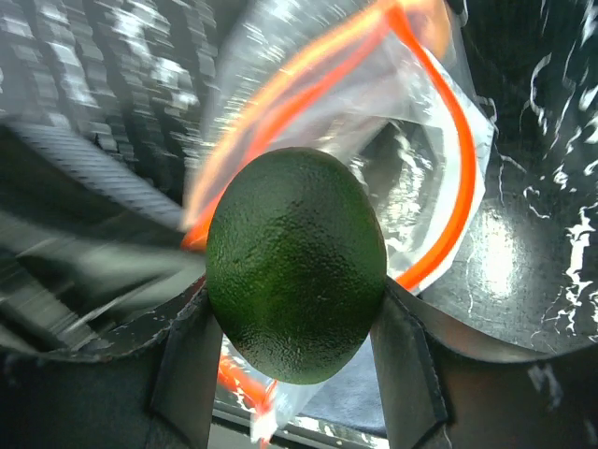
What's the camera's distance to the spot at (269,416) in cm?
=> Somewhere near 18.3 cm.
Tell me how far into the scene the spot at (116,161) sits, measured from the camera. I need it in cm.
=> 38.2 cm, roughly.
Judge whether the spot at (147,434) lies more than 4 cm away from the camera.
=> Yes.
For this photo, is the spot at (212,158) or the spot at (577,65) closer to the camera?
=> That's the spot at (577,65).
